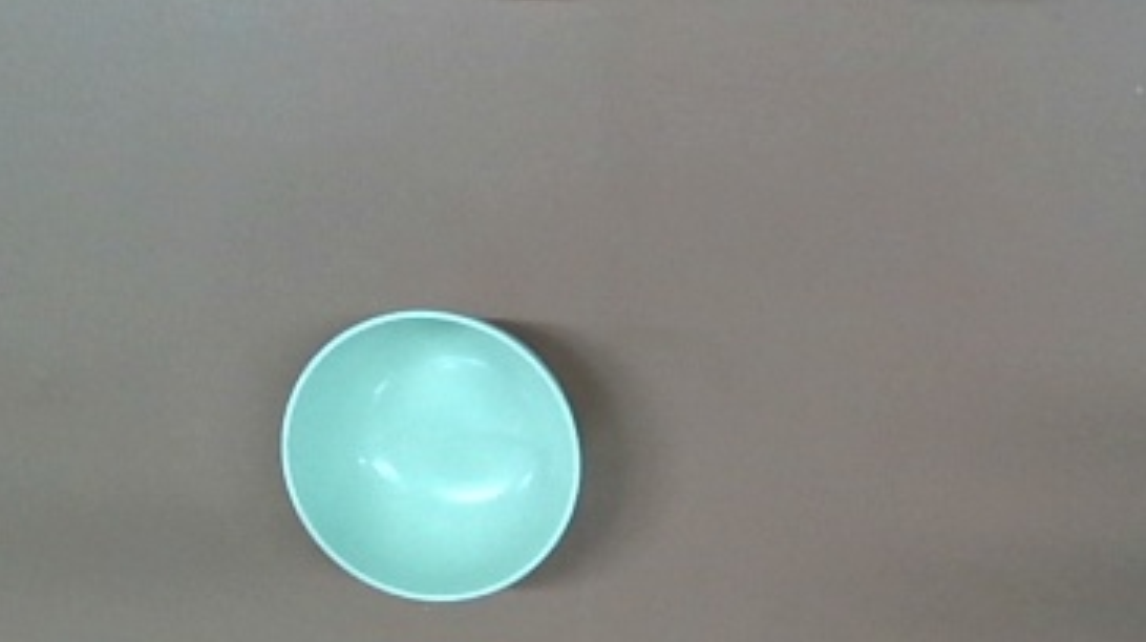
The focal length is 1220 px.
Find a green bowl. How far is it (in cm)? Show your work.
Pixel: (432, 461)
Opposite edges: (284, 456), (580, 456)
Apparent span = 580 − 284 = 296 px
Real span ≈ 13.4 cm
Distance from the camera = focal length × real span / apparent span = 1220 × 13.4 / 296 = 55.2 cm
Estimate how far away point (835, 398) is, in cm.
58.7
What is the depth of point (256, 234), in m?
0.582
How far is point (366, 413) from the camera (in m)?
0.581
